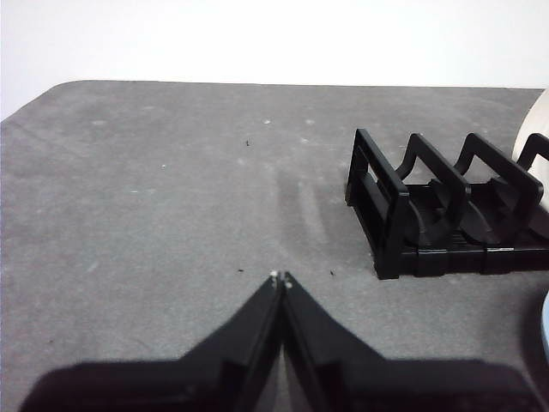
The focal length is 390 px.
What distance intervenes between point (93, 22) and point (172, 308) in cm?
61.1

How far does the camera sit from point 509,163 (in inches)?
12.40

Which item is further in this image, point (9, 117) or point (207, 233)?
point (9, 117)

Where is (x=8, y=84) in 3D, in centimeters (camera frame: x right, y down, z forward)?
(-50.1, -22.4, 71.6)

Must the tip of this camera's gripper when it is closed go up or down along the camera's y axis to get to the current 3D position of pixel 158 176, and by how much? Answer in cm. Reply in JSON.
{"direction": "up", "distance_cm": 6.0}

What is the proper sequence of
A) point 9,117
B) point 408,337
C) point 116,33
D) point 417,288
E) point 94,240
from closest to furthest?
point 408,337, point 417,288, point 94,240, point 9,117, point 116,33

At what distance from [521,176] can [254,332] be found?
0.947 feet

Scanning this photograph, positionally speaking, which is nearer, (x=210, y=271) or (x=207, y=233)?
(x=210, y=271)

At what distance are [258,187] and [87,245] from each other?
0.172 meters

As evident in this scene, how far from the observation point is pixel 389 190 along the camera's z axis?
285 mm

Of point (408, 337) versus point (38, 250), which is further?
point (38, 250)

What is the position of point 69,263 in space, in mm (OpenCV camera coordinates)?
(-165, 44, 305)

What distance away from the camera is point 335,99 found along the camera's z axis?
66.9 centimetres

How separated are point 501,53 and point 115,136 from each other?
0.695 metres

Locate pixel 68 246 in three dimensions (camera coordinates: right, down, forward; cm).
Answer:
(-17.4, 3.3, 32.0)

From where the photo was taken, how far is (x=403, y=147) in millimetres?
517

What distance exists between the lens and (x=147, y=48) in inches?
27.56

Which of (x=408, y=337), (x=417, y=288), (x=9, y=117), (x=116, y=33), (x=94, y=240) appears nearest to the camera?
(x=408, y=337)

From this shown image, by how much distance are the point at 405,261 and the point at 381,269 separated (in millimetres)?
20

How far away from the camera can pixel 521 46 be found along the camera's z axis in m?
0.727

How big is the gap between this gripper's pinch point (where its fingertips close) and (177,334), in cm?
14.9

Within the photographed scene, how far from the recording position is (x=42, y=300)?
10.69 inches

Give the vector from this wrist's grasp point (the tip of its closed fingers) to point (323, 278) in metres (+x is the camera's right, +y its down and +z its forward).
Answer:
(0.033, 0.029, 0.170)

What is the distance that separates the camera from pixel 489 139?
547mm

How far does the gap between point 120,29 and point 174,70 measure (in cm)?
10.8

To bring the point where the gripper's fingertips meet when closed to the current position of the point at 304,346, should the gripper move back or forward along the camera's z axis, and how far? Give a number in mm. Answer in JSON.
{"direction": "back", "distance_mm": 49}

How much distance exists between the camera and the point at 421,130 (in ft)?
1.868
